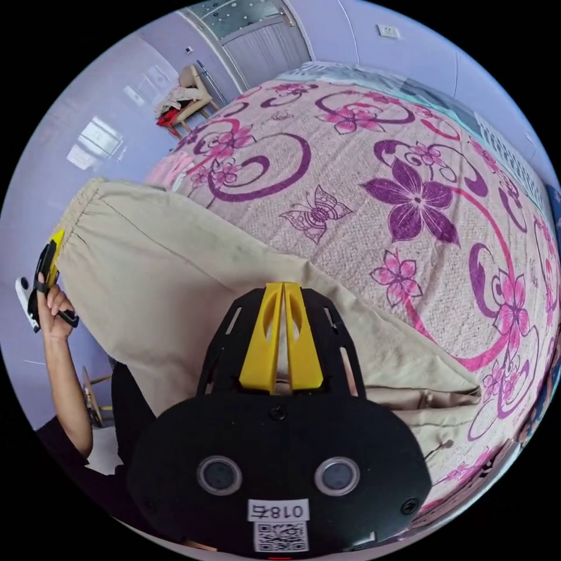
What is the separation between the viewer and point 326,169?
18.5 cm

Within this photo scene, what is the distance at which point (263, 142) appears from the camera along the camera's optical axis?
0.751ft

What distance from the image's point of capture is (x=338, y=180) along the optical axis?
17.7 cm

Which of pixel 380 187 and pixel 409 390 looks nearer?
pixel 409 390

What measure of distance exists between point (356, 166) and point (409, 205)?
3.41 inches

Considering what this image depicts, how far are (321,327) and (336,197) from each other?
164mm

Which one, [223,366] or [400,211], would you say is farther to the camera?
[400,211]

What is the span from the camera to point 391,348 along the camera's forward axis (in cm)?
13.2

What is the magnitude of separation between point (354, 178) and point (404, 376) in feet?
0.764

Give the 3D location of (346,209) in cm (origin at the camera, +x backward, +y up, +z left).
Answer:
(-16.9, 8.8, -7.4)

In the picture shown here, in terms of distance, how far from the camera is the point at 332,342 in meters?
0.076

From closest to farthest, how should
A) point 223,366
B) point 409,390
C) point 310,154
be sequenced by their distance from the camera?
1. point 223,366
2. point 409,390
3. point 310,154

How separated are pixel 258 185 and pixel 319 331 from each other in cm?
21.9

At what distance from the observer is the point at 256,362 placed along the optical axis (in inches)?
2.64

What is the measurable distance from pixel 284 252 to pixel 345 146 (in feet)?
0.627

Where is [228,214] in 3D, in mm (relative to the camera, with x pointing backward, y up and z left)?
(-216, 102, 76)

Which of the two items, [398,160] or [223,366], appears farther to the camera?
[398,160]

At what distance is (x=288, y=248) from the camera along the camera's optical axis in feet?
0.597

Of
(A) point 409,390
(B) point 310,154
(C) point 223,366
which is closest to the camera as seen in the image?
(C) point 223,366

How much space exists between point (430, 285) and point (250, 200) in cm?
24.2

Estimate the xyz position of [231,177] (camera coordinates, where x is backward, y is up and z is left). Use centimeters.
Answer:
(-23.1, 18.0, 8.4)

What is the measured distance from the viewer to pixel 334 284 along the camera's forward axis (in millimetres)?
156

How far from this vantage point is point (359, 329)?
0.142 metres
